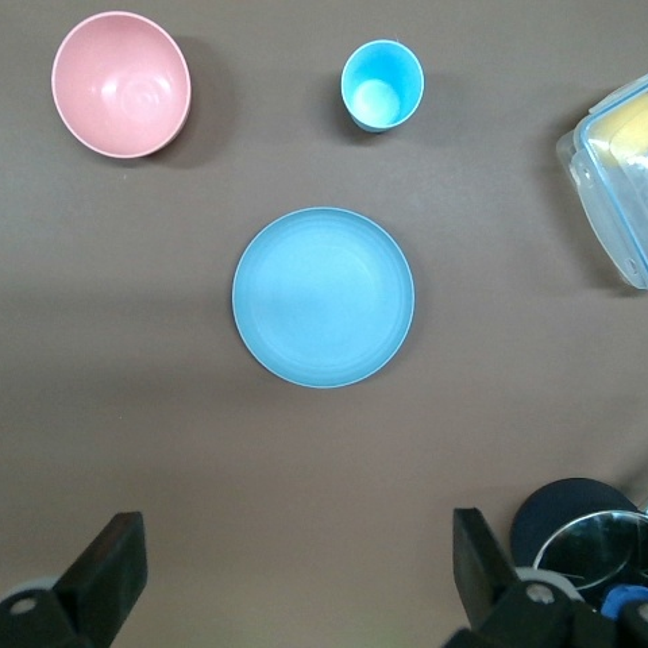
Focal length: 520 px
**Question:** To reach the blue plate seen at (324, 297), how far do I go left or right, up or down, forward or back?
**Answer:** Right 0.3 cm, up 4.2 cm, forward 43.7 cm.

